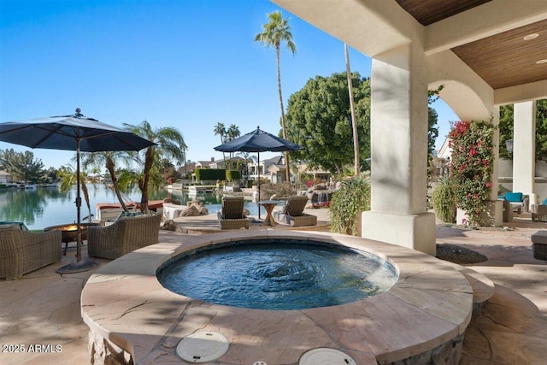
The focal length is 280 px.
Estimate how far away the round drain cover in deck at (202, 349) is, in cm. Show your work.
Edges: (176, 347), (229, 347)
Actual size ≈ 30.9 cm
Apparent size = 229 - 176 = 53 px
Depth = focal length × actual size / apparent size = 280 × 30.9 / 53 = 163.2 cm
